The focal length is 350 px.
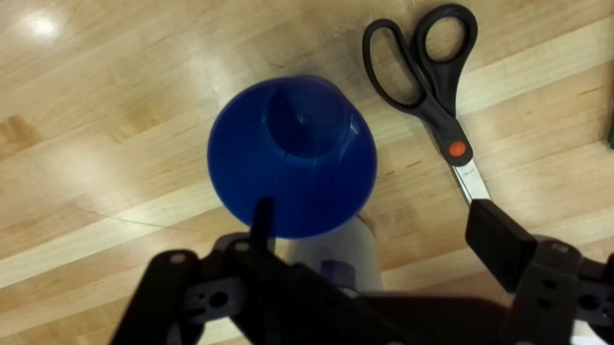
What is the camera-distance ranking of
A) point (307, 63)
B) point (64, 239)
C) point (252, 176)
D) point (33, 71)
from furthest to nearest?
point (64, 239) → point (33, 71) → point (307, 63) → point (252, 176)

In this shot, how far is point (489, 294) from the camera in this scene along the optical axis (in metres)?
0.295

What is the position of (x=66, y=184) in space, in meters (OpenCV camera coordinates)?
(-0.207, 0.010, 0.303)

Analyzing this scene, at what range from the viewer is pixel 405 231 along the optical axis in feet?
0.925

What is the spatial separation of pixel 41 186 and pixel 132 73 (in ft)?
0.463

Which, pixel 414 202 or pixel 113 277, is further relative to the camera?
pixel 113 277

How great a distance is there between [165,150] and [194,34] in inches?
3.66

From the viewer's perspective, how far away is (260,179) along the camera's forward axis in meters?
0.221

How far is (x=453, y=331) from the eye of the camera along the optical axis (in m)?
0.082

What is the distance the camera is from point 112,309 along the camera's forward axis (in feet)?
1.133

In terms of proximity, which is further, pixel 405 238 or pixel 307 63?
pixel 405 238

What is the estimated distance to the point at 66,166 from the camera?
0.973 ft

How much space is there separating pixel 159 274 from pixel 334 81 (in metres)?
0.185

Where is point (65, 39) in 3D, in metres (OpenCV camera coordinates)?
(-0.177, -0.098, 0.258)

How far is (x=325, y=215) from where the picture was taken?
193mm

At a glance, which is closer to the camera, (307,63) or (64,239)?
(307,63)

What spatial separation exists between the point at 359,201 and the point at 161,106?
17.8 cm

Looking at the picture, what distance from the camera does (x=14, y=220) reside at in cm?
32.5

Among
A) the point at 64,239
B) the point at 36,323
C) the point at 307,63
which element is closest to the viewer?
the point at 307,63

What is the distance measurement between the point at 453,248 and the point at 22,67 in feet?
1.197

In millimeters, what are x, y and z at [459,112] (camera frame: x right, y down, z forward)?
(106, -42, 245)

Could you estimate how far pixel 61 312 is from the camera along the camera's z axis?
358 millimetres

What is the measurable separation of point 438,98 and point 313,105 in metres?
0.084
